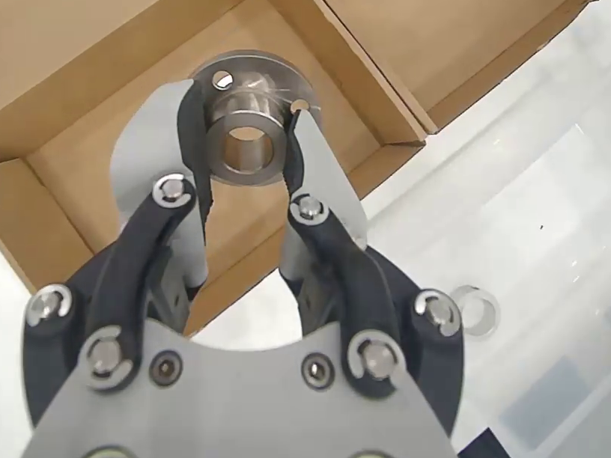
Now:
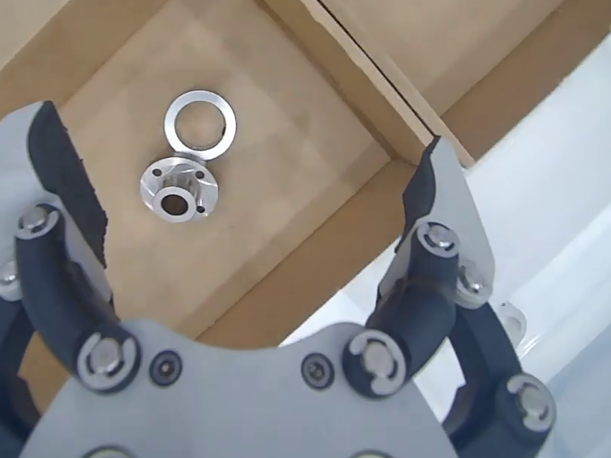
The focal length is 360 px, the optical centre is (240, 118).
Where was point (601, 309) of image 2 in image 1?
[574, 316]
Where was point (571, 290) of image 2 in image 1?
[542, 291]
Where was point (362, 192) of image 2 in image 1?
[357, 170]
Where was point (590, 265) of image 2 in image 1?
[557, 268]
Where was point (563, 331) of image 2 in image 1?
[539, 333]
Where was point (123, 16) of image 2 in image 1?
[196, 15]
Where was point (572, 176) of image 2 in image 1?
[531, 183]
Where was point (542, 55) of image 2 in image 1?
[492, 72]
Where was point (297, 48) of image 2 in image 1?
[313, 55]
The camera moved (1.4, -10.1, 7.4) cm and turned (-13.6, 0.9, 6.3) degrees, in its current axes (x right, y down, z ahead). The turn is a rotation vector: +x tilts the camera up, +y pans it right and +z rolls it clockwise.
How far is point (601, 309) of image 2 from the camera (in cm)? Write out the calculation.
In image 1: (574, 316)
Lens distortion: too large to triangulate
Estimated depth ≈ 31.1 cm
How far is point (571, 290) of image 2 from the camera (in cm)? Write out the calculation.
In image 1: (542, 291)
Lens distortion: too large to triangulate
Estimated depth ≈ 30.6 cm
